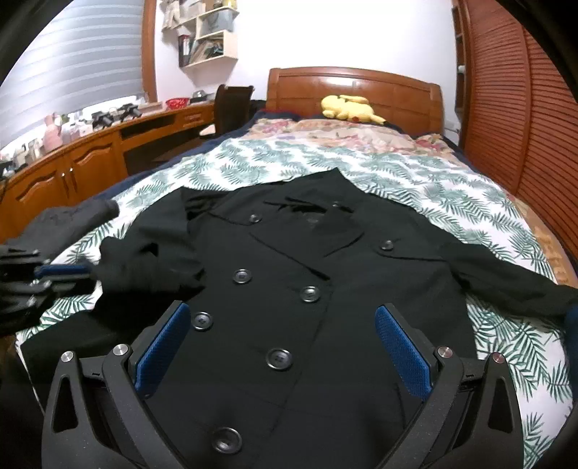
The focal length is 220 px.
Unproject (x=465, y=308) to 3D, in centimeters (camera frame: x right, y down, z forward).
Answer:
(23.7, 8.9, 20.5)

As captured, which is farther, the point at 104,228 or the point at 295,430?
the point at 104,228

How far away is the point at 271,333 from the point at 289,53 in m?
2.081

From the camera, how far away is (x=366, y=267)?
0.287 m

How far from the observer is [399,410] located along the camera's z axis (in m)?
0.125

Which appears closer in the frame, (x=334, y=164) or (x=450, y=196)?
(x=450, y=196)

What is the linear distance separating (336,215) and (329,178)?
17.0cm

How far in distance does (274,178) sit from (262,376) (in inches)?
19.82

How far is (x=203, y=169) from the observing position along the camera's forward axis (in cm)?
64.6

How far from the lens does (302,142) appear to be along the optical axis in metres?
0.997

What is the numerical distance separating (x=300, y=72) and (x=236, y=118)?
74.0cm

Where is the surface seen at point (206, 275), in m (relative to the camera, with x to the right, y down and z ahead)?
(-0.099, 0.046, 0.274)

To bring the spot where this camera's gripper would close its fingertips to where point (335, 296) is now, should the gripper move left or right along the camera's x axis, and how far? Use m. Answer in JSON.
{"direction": "right", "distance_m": 0.060}

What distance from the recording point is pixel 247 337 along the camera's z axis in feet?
0.664

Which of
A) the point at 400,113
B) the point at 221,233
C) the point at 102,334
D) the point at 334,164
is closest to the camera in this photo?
the point at 102,334

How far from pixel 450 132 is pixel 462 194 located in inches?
58.43

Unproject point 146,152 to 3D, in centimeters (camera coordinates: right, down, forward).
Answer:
(-92.2, -59.4, 121.5)

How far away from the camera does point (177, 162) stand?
0.802 metres

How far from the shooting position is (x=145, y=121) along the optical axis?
1.111 m

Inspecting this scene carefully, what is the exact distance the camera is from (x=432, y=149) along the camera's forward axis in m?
1.062

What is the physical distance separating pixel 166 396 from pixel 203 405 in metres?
0.036

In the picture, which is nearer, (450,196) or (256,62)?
(450,196)

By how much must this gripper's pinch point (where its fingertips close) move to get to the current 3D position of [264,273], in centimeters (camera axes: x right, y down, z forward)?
(-2.4, 0.7, 15.2)

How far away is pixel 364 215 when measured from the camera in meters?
0.383

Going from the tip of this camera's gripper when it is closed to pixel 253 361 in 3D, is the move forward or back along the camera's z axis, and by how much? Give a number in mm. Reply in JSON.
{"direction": "forward", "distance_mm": 50}

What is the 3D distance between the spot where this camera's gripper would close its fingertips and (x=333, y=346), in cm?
10.3

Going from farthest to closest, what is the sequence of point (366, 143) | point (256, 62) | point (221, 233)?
point (256, 62), point (366, 143), point (221, 233)
